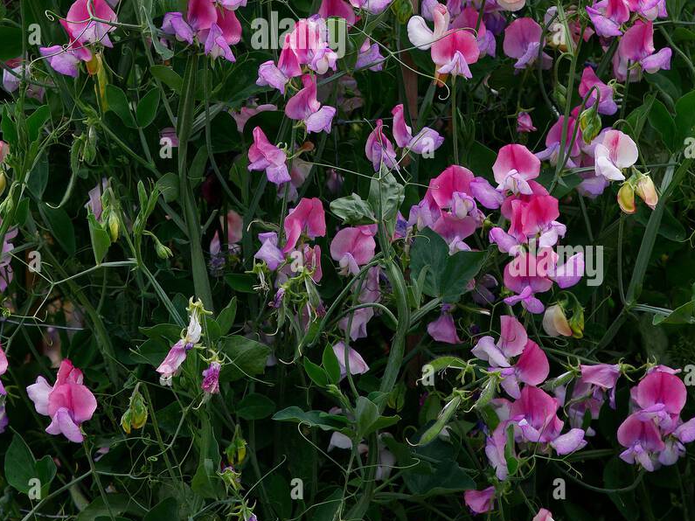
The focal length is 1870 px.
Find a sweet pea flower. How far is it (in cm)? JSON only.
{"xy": [658, 421], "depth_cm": 80.6}
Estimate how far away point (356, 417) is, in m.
0.75
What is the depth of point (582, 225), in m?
0.86
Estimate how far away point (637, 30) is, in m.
0.81
